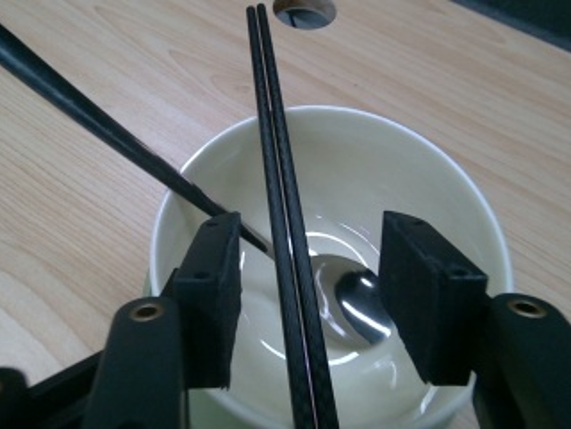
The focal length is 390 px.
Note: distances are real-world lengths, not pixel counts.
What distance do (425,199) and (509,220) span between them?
95 mm

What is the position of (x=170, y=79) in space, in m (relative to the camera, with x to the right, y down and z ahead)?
(-0.077, -0.090, 0.256)

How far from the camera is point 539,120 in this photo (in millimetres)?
263

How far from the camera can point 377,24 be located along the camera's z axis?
0.980 feet

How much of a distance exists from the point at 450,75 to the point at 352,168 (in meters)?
0.156

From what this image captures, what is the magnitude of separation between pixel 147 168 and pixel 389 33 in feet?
0.788

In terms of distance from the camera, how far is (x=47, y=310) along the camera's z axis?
0.594 ft

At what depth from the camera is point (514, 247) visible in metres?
0.216

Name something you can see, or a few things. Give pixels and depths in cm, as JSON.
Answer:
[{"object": "cream bowl", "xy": [445, 179], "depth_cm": 15.2}, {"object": "dark-handled spoon", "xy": [168, 179], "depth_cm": 13.3}]

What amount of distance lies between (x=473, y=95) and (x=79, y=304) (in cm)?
27.5

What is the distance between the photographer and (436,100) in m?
0.265

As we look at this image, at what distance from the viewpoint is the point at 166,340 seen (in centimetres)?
6.0

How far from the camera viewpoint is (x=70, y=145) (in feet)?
0.741

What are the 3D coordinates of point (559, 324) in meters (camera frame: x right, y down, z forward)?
(0.045, 0.018, 0.064)

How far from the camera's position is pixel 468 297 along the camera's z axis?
0.072 meters

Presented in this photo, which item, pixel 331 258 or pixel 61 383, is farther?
pixel 331 258

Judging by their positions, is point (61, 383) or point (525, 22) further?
point (525, 22)

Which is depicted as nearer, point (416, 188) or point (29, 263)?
point (416, 188)
